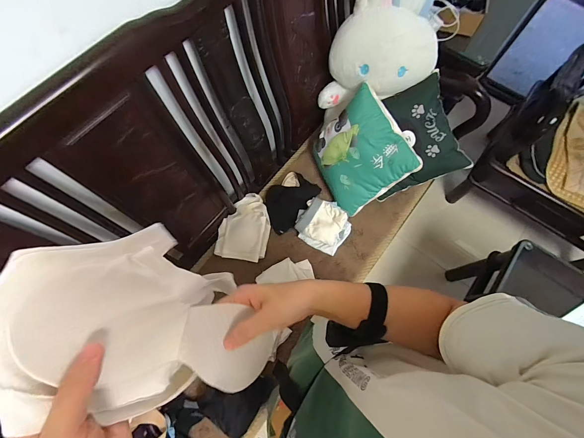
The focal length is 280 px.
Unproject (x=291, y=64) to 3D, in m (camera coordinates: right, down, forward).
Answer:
(-0.001, -0.479, 0.879)

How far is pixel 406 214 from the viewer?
3.548ft

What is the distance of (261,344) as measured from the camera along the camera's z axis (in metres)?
0.34

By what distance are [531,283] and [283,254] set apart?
0.87 m

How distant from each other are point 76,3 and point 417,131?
0.93 metres

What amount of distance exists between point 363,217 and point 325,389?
0.79 meters

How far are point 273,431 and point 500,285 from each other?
825 mm

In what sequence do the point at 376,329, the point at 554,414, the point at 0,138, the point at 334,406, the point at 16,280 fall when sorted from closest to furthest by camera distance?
the point at 554,414, the point at 16,280, the point at 334,406, the point at 376,329, the point at 0,138

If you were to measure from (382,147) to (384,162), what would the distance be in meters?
0.05

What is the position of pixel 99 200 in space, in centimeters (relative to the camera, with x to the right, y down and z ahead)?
(-42.9, -4.0, 63.1)

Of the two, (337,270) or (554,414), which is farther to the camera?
(337,270)

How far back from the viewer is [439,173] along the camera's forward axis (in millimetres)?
1019

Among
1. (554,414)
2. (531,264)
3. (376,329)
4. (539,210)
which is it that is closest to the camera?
(554,414)

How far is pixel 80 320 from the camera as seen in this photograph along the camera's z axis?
213 millimetres

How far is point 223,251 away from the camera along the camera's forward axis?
3.306 feet

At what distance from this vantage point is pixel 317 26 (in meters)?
0.89

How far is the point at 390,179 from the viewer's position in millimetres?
939

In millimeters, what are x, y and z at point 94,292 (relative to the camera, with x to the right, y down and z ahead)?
(-156, 58, 223)

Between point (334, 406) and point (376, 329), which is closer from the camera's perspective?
point (334, 406)

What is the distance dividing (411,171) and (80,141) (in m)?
0.87

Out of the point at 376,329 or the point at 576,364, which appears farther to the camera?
the point at 376,329

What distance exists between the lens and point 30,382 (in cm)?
18.5

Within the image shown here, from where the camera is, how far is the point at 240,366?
0.31 metres
